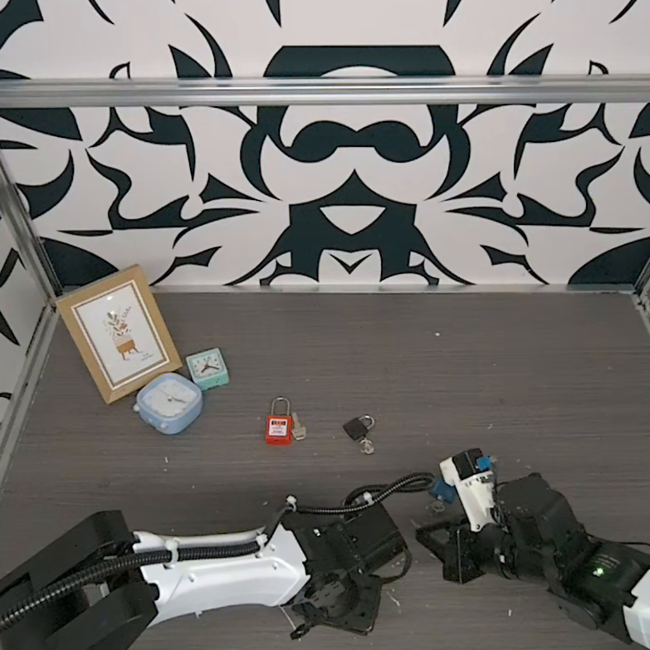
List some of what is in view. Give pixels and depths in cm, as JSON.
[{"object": "small black padlock", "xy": [357, 427], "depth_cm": 103.4}, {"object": "blue square alarm clock", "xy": [170, 403], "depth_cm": 102.5}, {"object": "green square alarm clock", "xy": [208, 368], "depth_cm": 109.1}, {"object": "wooden picture frame", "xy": [123, 337], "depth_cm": 105.0}]
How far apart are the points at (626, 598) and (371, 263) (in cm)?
79.8
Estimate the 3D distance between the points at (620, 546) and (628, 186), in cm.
74.1
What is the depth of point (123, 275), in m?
1.024
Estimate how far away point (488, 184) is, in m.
1.109
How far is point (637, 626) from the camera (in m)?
0.571
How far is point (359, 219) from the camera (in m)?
1.170
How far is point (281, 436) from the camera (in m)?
1.009
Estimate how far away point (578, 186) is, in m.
1.122
